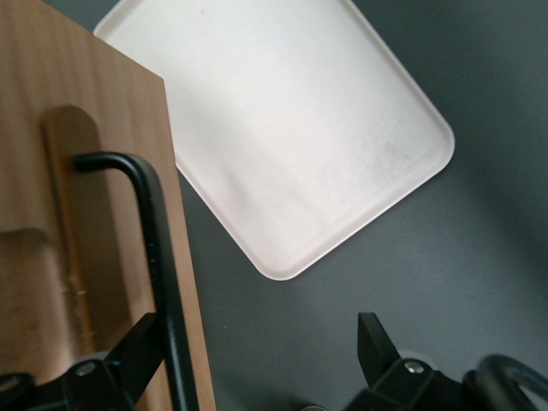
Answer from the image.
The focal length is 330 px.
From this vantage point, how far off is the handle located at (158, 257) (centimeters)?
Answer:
Looks like 14 cm.
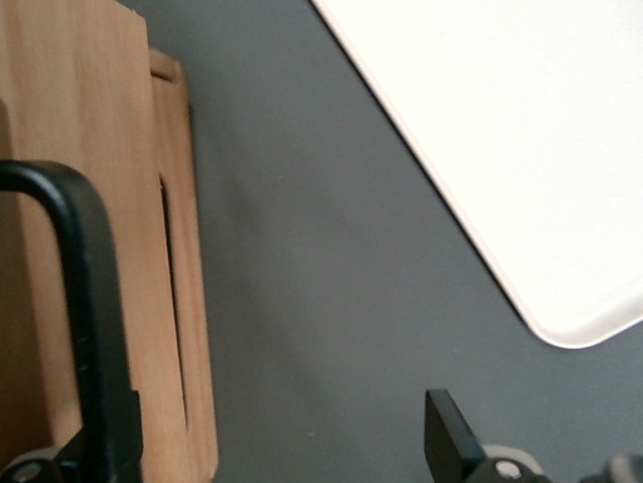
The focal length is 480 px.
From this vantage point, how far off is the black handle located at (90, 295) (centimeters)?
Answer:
Looks like 11 cm.
